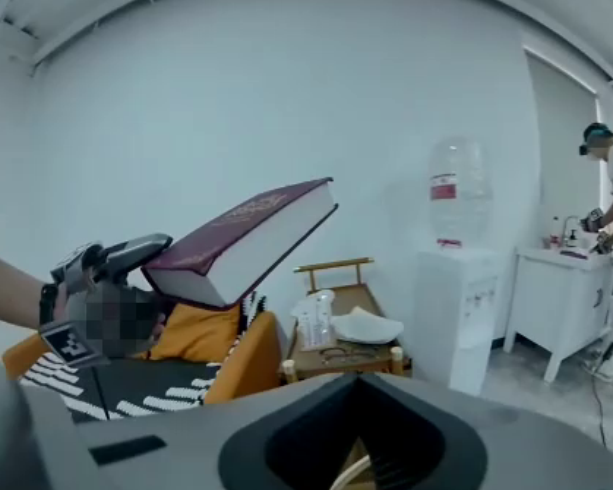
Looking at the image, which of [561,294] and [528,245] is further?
[528,245]

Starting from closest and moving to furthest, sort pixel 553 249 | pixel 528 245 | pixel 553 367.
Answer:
pixel 553 367
pixel 553 249
pixel 528 245

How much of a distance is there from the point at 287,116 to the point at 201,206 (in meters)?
0.675

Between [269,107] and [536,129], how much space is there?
186.9cm

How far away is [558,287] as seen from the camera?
2.420 ft

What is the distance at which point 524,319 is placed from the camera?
981mm

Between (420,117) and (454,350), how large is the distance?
1.265m

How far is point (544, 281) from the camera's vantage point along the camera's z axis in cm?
84.0

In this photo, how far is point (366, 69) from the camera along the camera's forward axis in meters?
1.090

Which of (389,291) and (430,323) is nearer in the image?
(430,323)

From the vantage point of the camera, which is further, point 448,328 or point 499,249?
point 499,249

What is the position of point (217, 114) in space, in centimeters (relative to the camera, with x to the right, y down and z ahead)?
(-52.3, -72.7, 117.0)

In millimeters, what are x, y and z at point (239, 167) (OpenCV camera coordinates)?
(-369, -415, 1187)

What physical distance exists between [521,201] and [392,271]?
1086 mm

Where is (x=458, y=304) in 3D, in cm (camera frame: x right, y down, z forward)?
(59.1, 23.2, 70.6)

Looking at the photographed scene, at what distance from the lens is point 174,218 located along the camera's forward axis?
1.246 meters

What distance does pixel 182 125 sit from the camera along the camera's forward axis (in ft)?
3.912

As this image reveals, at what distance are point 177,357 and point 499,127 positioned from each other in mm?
2357

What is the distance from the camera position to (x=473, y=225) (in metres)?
0.733

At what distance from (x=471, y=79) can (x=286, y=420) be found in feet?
6.090

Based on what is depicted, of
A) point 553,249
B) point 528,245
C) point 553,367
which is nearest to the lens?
point 553,367

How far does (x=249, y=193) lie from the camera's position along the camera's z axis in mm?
1195

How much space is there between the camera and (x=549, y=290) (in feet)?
2.624
